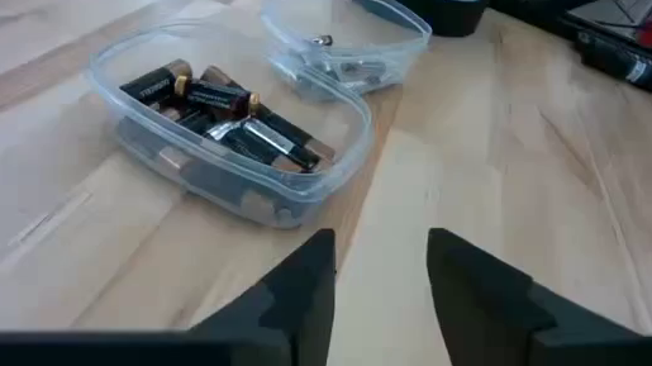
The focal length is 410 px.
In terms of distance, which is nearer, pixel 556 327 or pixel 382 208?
pixel 556 327

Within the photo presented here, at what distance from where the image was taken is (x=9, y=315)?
16.1cm

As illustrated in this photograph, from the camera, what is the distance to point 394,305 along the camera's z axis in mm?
207

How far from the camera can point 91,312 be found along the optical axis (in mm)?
169

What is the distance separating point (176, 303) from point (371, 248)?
0.103 m

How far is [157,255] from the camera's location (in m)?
0.194

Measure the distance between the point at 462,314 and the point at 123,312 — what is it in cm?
14.5

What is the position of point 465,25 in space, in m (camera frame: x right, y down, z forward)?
(0.166, -0.187, 0.475)

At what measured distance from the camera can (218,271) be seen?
19.6 cm

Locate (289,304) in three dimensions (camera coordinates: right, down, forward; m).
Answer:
(-0.006, 0.019, 0.067)

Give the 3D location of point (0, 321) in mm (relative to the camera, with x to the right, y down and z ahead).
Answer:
(-121, 52, 159)

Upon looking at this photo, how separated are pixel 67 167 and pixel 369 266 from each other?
0.164 metres

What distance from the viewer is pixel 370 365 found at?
18.3 cm

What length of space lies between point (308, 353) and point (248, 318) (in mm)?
14

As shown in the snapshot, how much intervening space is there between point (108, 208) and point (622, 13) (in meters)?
0.783

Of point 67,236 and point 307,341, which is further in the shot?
point 67,236

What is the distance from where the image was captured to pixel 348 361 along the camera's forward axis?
0.181 m

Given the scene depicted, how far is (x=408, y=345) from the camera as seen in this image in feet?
0.636

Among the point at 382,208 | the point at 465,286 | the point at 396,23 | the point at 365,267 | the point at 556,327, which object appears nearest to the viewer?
the point at 556,327

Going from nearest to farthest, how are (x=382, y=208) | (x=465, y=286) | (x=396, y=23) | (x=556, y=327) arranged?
(x=556, y=327)
(x=465, y=286)
(x=382, y=208)
(x=396, y=23)

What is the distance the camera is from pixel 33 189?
20.3 cm

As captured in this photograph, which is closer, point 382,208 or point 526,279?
point 526,279

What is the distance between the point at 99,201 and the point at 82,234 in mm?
20
